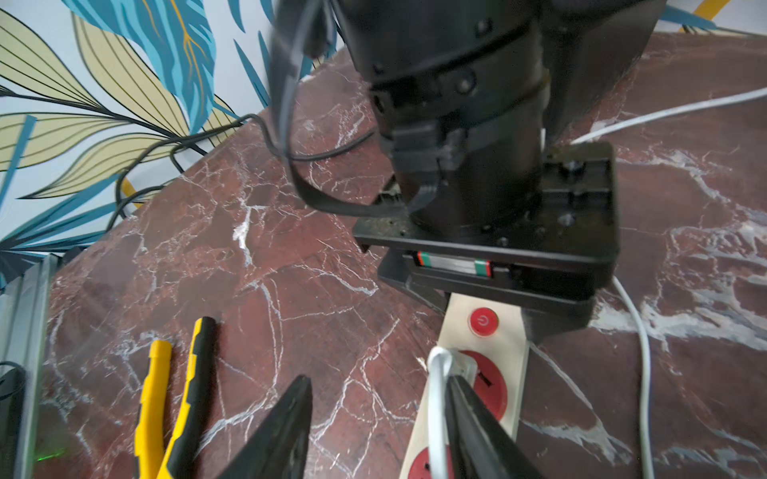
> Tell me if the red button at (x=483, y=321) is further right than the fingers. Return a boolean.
True
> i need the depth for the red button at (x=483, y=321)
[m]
Around 0.16 m
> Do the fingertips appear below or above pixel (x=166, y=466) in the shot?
Above
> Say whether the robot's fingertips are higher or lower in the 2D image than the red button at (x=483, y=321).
Lower
